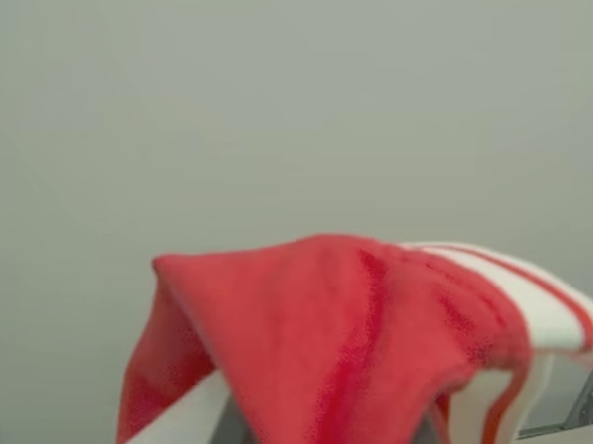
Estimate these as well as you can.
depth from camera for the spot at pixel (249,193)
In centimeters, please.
around 58.5 centimeters
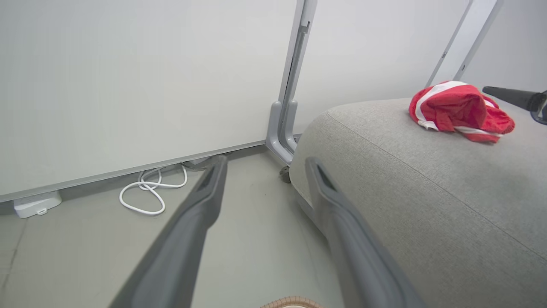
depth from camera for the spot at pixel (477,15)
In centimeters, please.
around 97.8 centimeters
